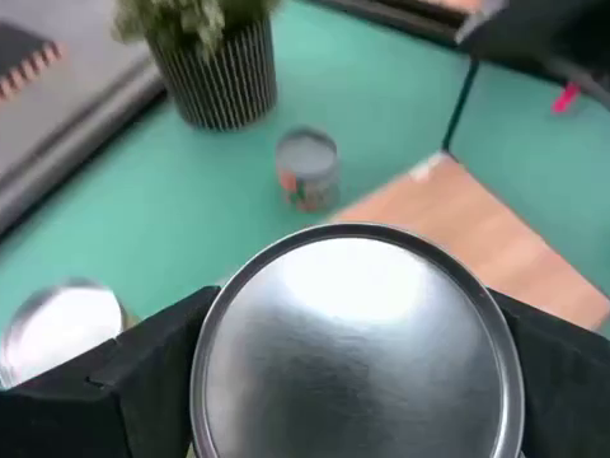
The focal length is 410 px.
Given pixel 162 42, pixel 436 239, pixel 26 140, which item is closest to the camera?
pixel 436 239

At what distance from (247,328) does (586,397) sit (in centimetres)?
6.3

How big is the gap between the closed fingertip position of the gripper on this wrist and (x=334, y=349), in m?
0.024

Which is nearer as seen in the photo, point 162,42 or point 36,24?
point 162,42

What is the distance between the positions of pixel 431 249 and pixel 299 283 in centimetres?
3.0

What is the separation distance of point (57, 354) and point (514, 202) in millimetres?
410

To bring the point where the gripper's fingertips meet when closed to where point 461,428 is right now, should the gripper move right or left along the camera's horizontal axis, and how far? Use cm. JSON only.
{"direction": "right", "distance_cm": 1.9}

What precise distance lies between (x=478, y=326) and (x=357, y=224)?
3.4 centimetres

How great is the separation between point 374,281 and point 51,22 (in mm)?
2652

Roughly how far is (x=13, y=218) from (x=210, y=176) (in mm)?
210

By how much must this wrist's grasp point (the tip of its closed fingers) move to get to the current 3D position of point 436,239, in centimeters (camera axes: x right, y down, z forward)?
(10.2, -1.1, 24.3)

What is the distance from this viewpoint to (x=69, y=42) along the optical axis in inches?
80.02

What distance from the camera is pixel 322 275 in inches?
3.61

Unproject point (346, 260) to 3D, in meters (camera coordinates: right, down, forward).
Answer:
(0.009, 0.007, 0.093)

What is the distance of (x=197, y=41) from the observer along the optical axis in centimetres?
37.6

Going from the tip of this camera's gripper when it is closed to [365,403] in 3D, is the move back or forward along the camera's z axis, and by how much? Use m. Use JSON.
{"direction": "back", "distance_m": 0.027}

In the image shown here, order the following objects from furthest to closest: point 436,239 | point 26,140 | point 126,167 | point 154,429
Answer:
point 26,140 > point 126,167 > point 436,239 > point 154,429

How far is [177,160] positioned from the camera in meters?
0.470

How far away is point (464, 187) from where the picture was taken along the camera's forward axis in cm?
37.8

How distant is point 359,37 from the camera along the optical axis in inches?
22.11

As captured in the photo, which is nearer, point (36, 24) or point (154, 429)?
point (154, 429)

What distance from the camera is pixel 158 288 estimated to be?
39.1 centimetres

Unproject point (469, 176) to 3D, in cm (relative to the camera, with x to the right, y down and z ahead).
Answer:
(15.5, -5.0, 38.5)

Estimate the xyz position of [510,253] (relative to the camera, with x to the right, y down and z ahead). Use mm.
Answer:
(172, 21, 342)

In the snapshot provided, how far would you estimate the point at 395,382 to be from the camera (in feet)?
0.275

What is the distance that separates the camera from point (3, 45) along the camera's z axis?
2.046m

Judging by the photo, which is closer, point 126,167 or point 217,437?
point 217,437
